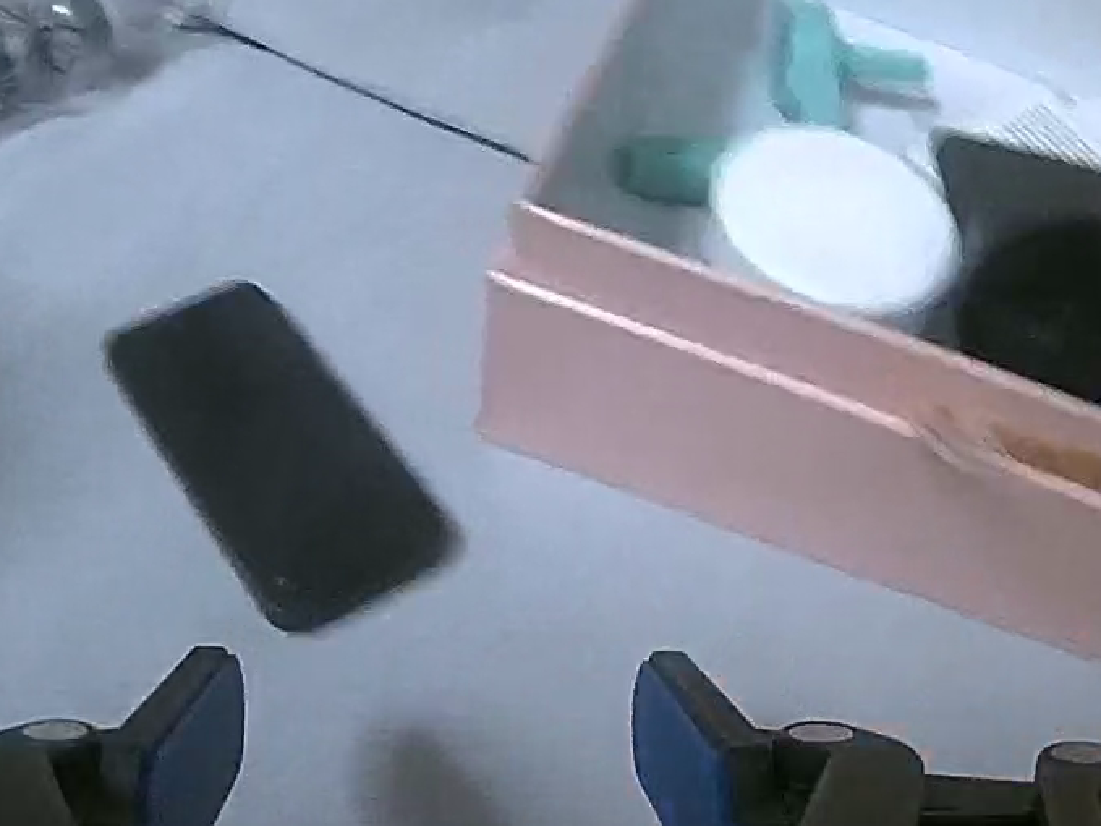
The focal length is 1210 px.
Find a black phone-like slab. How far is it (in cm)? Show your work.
Location: (280, 457)
Endpoints: (191, 506), (357, 398)
Span in pixels = √((357 - 191)² + (506 - 398)²) = 198 px
Actual span ≈ 4.1 cm
Distance = focal length · actual span / span in pixels = 1210 · 4.1 / 198 = 25.1 cm
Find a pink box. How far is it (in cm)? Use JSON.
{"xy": [1033, 465], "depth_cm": 19.2}
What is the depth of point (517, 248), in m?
0.210
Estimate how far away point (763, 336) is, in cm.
19.9
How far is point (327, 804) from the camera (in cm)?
19.6
